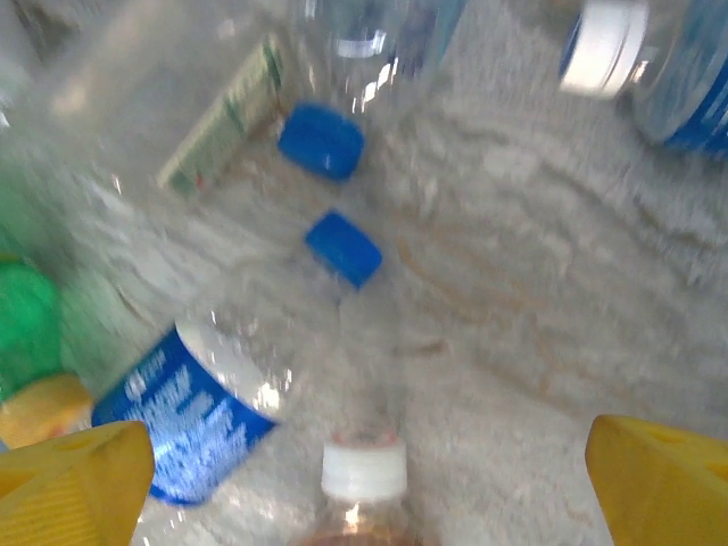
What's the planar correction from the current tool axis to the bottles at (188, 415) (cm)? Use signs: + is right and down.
-5.8, 3.1
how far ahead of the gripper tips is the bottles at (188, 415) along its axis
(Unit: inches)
1.6
